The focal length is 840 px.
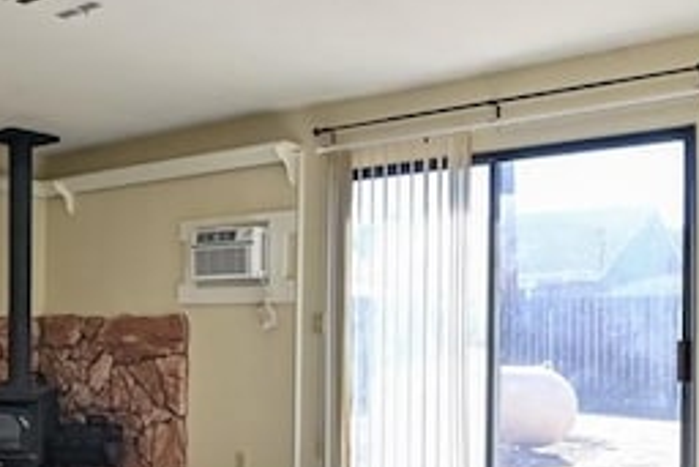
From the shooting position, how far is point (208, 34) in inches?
150

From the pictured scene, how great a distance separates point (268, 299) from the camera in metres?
5.08

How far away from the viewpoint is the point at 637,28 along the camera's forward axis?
152 inches

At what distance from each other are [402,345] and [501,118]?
123 centimetres

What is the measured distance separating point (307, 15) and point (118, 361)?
315 centimetres

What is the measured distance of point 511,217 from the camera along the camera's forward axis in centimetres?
434

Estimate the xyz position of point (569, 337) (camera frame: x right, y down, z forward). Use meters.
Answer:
(1.03, 0.51, 4.11)

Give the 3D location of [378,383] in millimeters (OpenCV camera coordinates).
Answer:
(146, 823, 4510)

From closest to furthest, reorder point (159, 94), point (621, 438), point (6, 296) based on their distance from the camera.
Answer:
point (621, 438), point (159, 94), point (6, 296)

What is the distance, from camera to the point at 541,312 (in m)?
4.19

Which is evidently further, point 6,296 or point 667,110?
point 6,296

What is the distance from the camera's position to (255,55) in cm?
413

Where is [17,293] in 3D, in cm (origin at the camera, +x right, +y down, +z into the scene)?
(-227, 41, 550)

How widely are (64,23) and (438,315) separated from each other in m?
2.26

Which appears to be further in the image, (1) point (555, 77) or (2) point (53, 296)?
(2) point (53, 296)

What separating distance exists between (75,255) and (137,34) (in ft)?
9.25

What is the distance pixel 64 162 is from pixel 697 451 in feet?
15.8

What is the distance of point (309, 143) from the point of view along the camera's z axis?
5053 mm

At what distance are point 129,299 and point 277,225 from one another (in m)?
1.42

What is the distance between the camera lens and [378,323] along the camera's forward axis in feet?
14.9

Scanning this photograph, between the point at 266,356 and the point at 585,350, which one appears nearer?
the point at 585,350

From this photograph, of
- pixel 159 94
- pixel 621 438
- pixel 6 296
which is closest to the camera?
pixel 621 438

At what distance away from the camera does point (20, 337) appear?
5.46m
